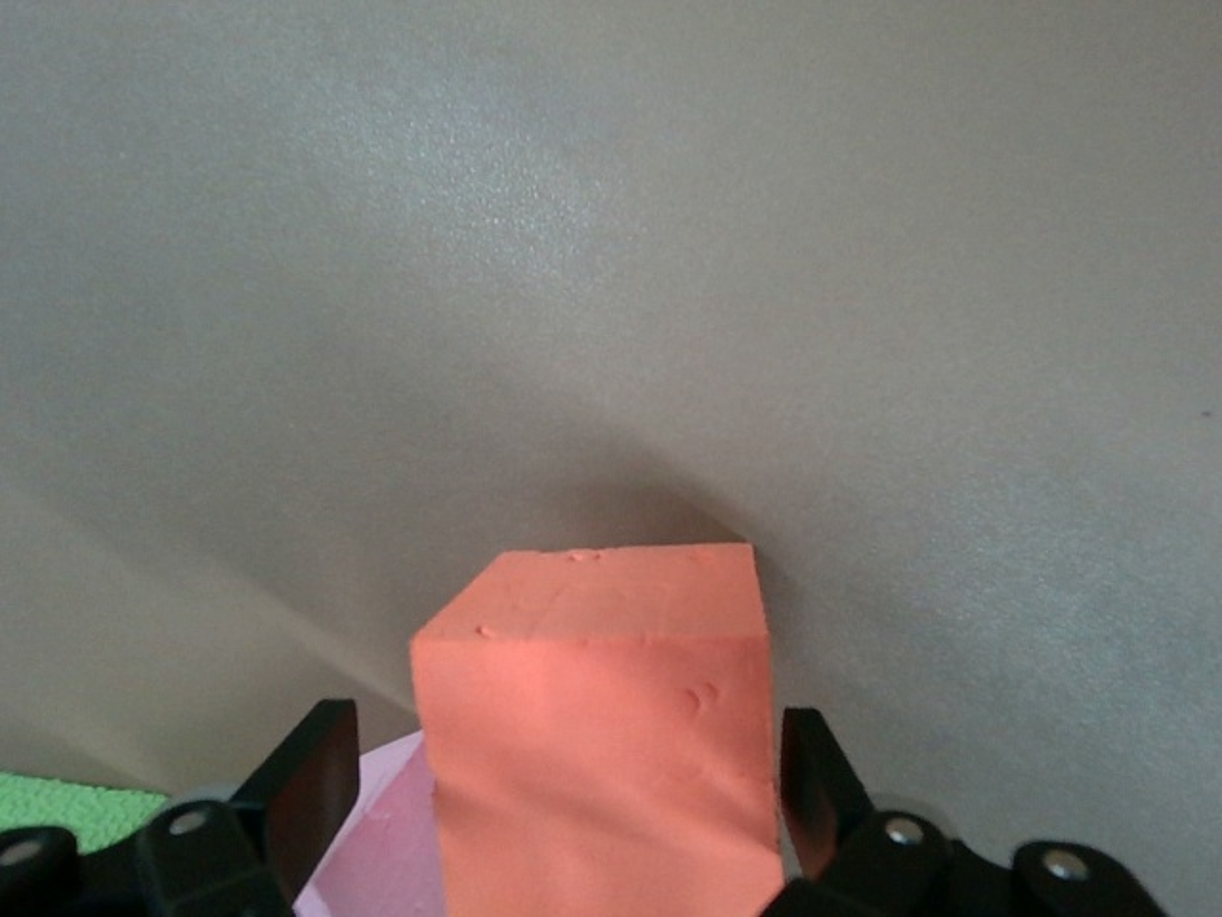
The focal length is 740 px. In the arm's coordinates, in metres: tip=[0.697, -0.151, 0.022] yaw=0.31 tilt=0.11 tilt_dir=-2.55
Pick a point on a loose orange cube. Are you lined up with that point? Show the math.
Loose orange cube: pixel (596, 746)
Where the gripper would land: (570, 746)
Error right in the picture ≈ 0.011 m
Error up in the picture ≈ 0.018 m
Picture right, in the arm's axes = (cos(yaw), sin(yaw)) = (cos(0.31), sin(0.31)) = (0.952, 0.305)
Picture up, in the arm's axes = (-sin(yaw), cos(yaw)) = (-0.305, 0.952)
Move = error right × picture right + error up × picture up = 0.011 × (0.952, 0.305) + 0.018 × (-0.305, 0.952) = (0.005, 0.020) m
New position = tip + move = (0.697, -0.151) + (0.005, 0.020) = (0.702, -0.131) m
Distance to move = √(0.005² + 0.020²) = 0.021 m
Lined up (within 0.02 m)? 0.021 ≥ 0.02, so no
